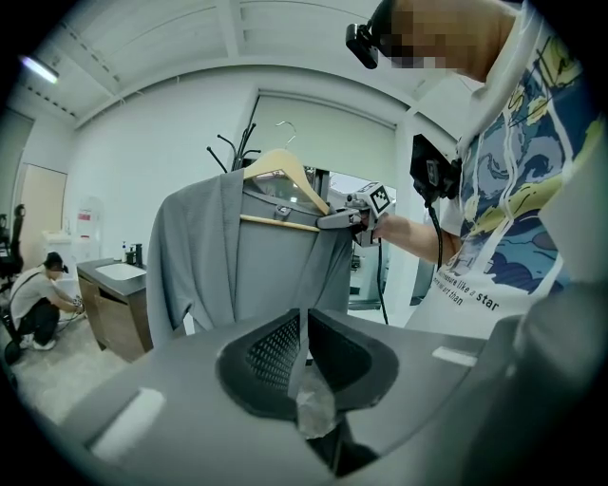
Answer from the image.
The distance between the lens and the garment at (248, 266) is 11.3 inches.
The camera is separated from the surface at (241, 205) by 10.9 inches.
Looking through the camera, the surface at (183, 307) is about 8.8 inches away.
